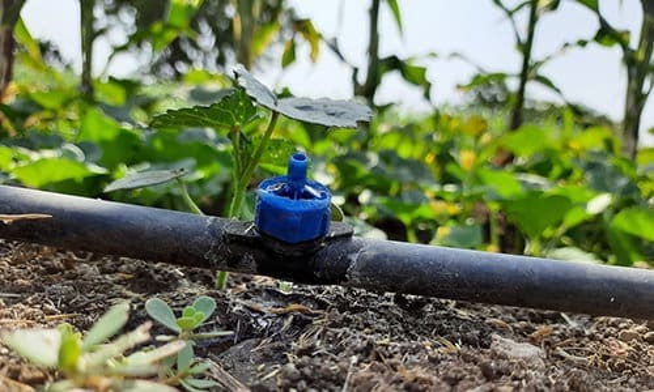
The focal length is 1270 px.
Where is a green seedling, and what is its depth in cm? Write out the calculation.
Pixel: (243, 135)
Endpoints: (105, 190), (366, 106)
Size in pixels = √((366 − 105)² + (190 − 106)²) = 274 px
Physical size ≈ 9.2 cm
Depth = focal length × physical size / size in pixels = 1270 × 9.2 / 274 = 42.6 cm
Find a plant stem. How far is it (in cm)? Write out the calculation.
Pixel: (243, 182)
Endpoints: (216, 288), (274, 111)
Size in pixels = √((274 − 216)² + (288 − 111)²) = 186 px
Physical size ≈ 6.4 cm
Depth = focal length × physical size / size in pixels = 1270 × 6.4 / 186 = 43.7 cm
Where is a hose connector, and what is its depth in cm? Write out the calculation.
Pixel: (293, 205)
Endpoints: (292, 243), (294, 153)
Size in pixels = √((294 − 292)² + (243 − 153)²) = 90 px
Physical size ≈ 2.9 cm
Depth = focal length × physical size / size in pixels = 1270 × 2.9 / 90 = 40.9 cm
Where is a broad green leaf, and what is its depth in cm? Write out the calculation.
Pixel: (305, 105)
Endpoints: (238, 82), (369, 120)
Size in pixels = √((369 − 238)² + (120 − 82)²) = 136 px
Physical size ≈ 4.5 cm
Depth = focal length × physical size / size in pixels = 1270 × 4.5 / 136 = 42.0 cm
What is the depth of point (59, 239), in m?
0.427
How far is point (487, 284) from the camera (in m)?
0.423
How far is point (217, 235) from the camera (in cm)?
42.4
